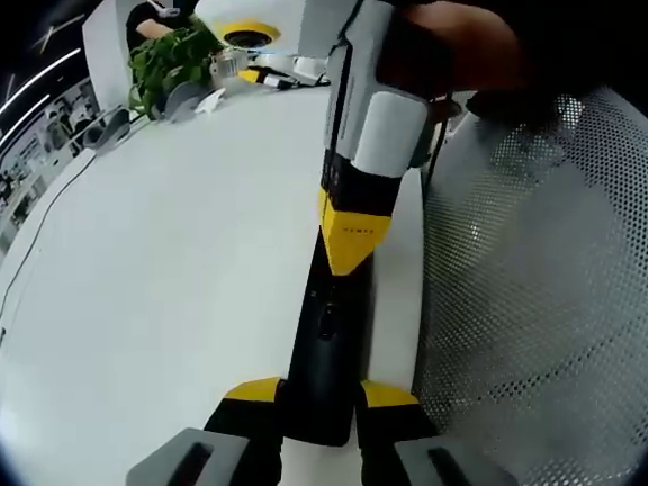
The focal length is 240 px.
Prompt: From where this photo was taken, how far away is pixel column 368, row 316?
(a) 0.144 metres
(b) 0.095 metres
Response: (a) 0.144 metres

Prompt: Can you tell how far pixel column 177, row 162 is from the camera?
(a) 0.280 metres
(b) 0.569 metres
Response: (a) 0.280 metres

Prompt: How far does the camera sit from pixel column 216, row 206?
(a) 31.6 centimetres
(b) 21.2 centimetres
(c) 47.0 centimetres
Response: (b) 21.2 centimetres

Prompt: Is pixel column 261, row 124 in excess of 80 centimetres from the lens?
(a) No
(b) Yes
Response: (a) No

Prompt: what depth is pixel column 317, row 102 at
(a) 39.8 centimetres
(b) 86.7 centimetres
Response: (a) 39.8 centimetres

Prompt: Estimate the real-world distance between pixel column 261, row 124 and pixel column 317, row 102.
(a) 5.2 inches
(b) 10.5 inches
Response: (a) 5.2 inches

